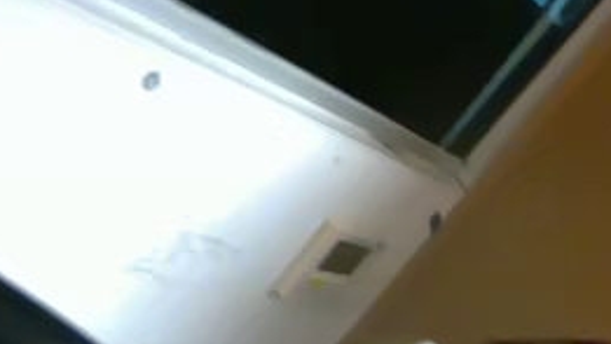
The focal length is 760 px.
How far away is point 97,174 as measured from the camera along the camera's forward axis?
2.308ft

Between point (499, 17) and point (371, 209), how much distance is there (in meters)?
0.28

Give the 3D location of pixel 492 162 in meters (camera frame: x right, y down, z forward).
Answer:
(0.265, -0.012, 1.075)

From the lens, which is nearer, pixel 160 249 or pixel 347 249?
pixel 160 249

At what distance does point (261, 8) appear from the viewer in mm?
752

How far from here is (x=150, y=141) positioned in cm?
71.4

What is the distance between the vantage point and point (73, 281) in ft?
2.52

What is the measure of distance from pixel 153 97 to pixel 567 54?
2.004ft

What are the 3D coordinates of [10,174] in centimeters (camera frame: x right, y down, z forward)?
(-24.6, 0.4, 65.1)

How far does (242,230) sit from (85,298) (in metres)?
0.18

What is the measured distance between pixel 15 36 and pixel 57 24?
32 millimetres

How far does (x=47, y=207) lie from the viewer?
69.3 cm

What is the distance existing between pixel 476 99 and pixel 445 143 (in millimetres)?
72

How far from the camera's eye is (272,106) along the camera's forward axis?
77.3 cm

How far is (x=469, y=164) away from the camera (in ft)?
3.57

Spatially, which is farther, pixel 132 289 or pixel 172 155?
pixel 132 289

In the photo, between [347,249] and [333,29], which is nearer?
[333,29]

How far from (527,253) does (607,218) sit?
0.12 m

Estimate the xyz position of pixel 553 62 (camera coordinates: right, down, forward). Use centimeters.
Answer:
(34.0, -14.8, 104.9)

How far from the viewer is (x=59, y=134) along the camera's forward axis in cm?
65.5

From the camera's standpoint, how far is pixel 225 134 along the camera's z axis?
76.0cm

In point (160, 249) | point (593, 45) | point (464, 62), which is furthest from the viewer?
point (593, 45)

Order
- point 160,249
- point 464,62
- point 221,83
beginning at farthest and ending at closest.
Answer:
point 464,62, point 160,249, point 221,83
